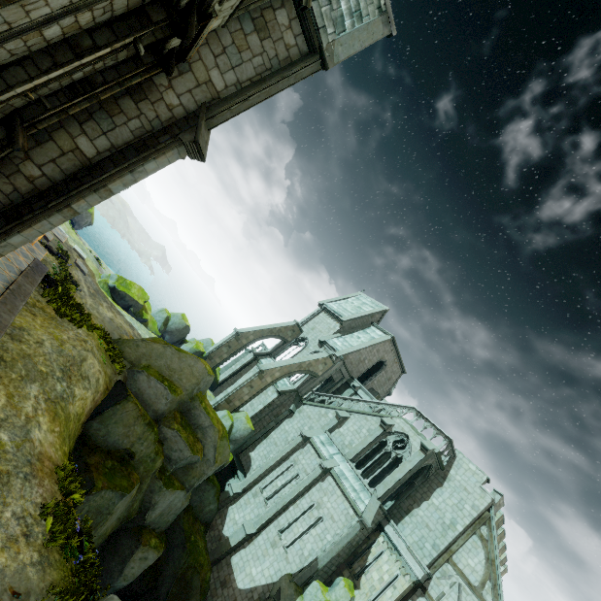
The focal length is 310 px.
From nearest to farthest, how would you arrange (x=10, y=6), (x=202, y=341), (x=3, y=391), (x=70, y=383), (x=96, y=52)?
(x=10, y=6) < (x=96, y=52) < (x=3, y=391) < (x=70, y=383) < (x=202, y=341)

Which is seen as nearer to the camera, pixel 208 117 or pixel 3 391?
pixel 3 391

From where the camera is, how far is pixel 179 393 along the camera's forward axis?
17.6 meters

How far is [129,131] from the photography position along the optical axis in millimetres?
9729

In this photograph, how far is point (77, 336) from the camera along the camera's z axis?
13522 mm

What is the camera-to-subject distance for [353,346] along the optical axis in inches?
1236

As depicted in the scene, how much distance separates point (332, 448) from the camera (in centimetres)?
2389

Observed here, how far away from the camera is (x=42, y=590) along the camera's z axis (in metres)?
6.24

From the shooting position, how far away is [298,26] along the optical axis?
424 inches

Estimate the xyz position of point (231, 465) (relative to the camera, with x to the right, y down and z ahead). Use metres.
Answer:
(-5.76, 13.87, 25.85)

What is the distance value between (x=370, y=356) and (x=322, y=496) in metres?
14.8

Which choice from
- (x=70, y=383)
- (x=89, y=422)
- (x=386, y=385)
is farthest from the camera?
(x=386, y=385)

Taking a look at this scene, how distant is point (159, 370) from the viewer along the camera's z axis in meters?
17.9

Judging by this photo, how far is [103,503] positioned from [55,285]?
10339mm

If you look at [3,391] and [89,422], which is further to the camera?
[89,422]

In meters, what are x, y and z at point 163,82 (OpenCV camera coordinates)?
(-4.21, -6.70, 9.66)

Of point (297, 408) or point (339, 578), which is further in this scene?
point (297, 408)

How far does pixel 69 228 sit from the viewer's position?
23913mm

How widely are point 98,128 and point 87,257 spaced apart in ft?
56.5

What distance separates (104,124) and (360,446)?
23849mm

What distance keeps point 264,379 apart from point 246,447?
6604 mm

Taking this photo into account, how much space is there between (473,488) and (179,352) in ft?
71.0

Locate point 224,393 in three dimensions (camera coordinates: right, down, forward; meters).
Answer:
(-6.31, 7.84, 25.87)
